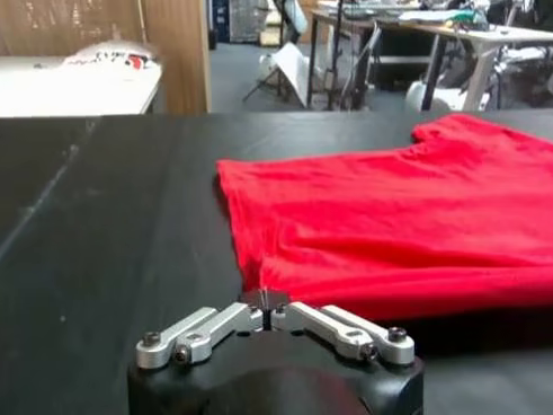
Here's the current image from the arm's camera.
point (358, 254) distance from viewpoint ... 32.0 cm
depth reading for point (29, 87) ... 78.3 cm
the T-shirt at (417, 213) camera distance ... 38.6 cm
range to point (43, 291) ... 27.5 cm
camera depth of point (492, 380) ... 24.0 cm
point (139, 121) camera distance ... 60.3 cm
